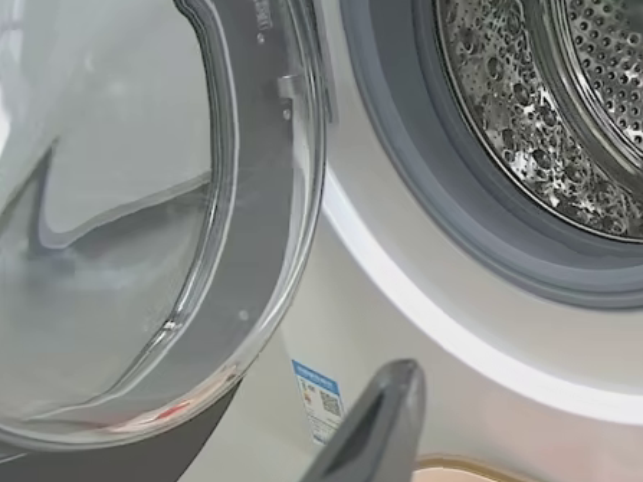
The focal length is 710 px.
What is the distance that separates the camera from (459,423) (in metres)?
0.54

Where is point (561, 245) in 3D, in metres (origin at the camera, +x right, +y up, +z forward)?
(0.153, -0.001, 0.448)

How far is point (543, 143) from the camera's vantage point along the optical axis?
2.286 ft

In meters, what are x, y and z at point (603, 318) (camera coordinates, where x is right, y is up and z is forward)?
(0.169, -0.046, 0.412)

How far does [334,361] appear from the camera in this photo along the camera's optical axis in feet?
2.06

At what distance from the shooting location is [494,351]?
0.50 metres

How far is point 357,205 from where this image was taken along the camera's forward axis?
54.1 cm

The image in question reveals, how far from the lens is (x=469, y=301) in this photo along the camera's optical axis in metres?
0.50

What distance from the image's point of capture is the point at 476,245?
470 mm

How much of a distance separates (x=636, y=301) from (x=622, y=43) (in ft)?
1.31

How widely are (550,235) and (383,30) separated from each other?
0.547ft

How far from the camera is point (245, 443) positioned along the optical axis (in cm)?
78.6

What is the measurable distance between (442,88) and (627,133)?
313mm

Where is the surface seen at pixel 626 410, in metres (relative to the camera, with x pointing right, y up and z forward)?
(0.186, -0.106, 0.411)

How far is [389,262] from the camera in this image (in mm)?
540
